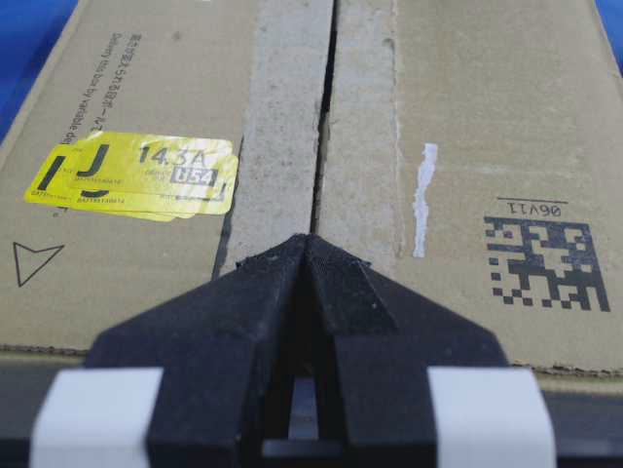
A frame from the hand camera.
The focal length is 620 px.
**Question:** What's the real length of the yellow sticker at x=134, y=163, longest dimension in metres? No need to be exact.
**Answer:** 0.05 m.

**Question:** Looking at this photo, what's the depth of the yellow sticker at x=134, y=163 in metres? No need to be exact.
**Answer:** 0.20 m.

